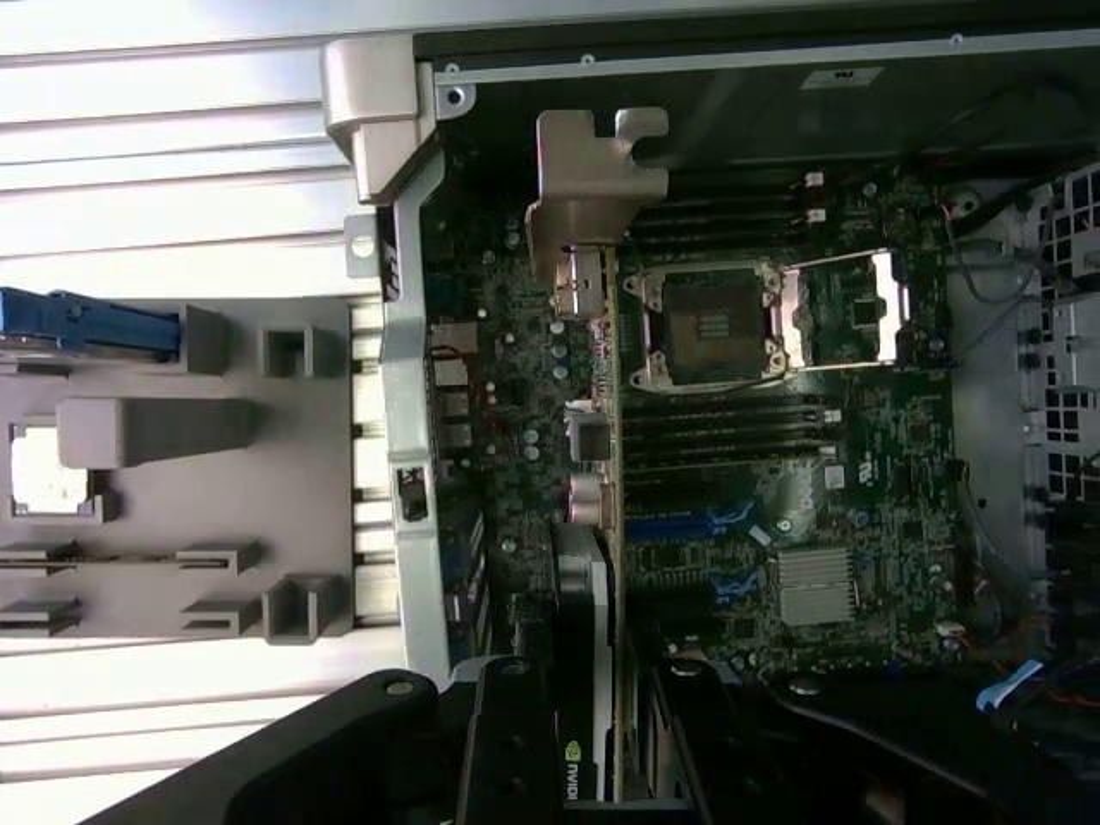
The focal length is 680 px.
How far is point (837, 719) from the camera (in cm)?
9.3
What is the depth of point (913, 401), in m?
0.403
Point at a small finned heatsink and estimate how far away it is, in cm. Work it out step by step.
Position in the image: (815, 585)
Opposite edges: (812, 548), (816, 624)
Size in pixels = √((816 - 812)² + (624 - 548)²) = 76 px
Physical size ≈ 4.5 cm
Depth = focal length × physical size / size in pixels = 680 × 4.5 / 76 = 40.3 cm
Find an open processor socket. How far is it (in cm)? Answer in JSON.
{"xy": [712, 327], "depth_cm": 39.6}
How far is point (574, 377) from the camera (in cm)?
39.6
